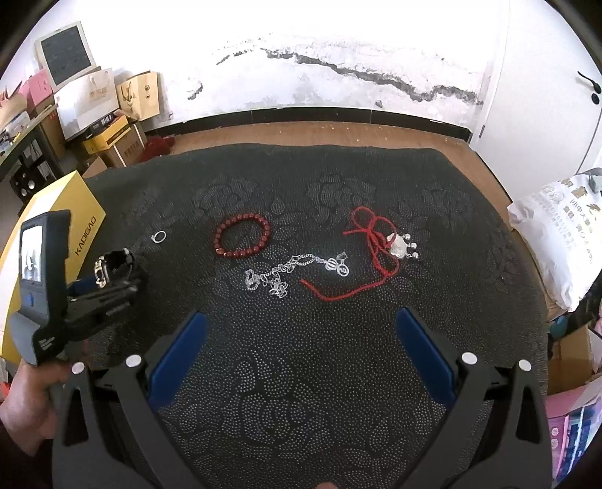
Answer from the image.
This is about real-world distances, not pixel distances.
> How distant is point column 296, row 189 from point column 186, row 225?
~155 mm
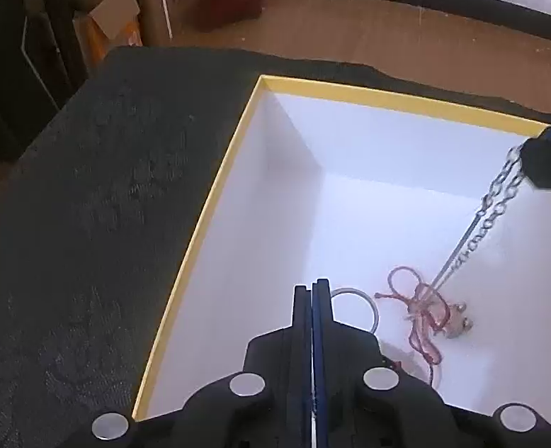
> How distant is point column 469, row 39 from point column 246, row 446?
~1563 mm
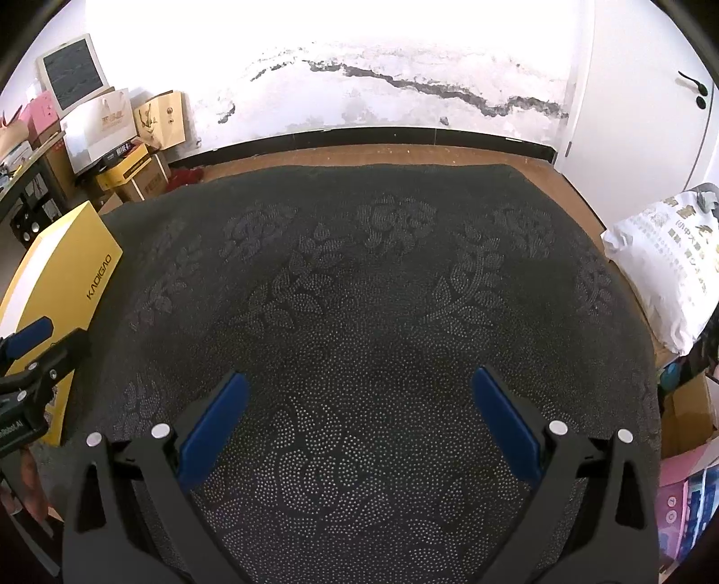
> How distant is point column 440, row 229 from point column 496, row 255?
~67 mm
